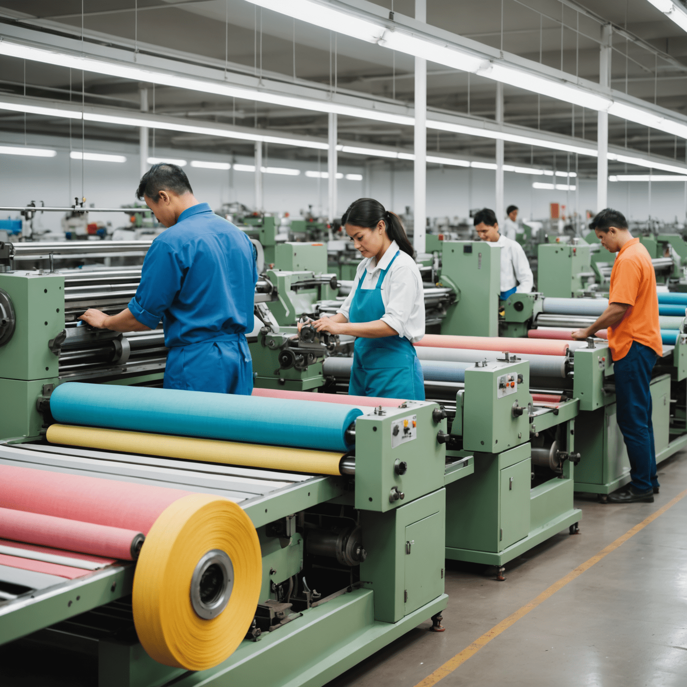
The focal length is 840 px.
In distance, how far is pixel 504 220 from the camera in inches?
504

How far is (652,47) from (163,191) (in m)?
10.7

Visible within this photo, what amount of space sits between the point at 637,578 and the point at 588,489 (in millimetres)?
1239

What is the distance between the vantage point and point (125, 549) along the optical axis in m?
1.82

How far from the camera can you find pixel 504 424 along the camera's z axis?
11.5ft

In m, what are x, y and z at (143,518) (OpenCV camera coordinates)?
(-0.46, 0.40, 1.93)

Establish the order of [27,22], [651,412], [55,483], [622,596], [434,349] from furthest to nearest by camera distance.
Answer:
[27,22], [651,412], [434,349], [622,596], [55,483]

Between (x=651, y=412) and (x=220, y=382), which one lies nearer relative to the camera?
(x=220, y=382)

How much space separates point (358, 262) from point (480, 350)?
7.41m

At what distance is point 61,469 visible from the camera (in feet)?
7.95

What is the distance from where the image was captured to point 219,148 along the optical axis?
18.8 meters

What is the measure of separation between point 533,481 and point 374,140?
1659cm

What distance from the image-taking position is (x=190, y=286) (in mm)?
2869

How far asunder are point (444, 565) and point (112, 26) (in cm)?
938

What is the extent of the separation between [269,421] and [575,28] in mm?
9595

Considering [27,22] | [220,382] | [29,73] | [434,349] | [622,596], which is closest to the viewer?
[220,382]

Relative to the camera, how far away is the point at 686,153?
50.3 feet

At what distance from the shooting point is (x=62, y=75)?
12570 millimetres

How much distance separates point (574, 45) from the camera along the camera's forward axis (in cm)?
1160

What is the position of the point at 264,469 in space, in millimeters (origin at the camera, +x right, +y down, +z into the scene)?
(-244, 390, 2596)

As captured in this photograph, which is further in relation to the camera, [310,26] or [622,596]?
[310,26]

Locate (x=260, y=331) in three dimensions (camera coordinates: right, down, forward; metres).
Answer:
(-0.41, -0.06, 4.18)

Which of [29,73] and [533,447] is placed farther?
[29,73]
